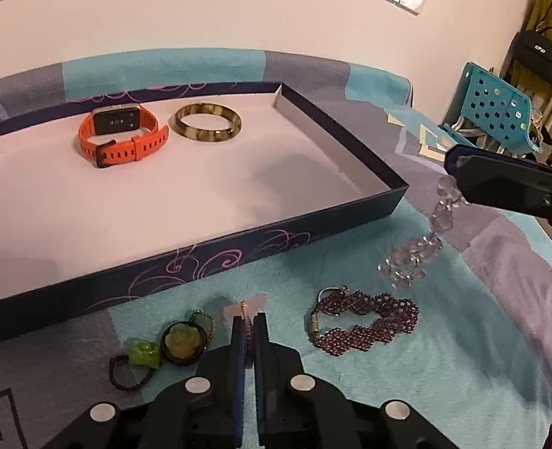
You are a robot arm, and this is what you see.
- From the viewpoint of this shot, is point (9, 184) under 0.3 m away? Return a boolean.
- true
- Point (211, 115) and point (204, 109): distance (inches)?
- about 0.4 in
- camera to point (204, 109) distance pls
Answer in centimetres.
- about 28.3 cm
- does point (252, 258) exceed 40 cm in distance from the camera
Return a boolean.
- false
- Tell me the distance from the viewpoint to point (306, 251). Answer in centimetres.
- about 19.2 cm
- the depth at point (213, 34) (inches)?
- about 12.8 in
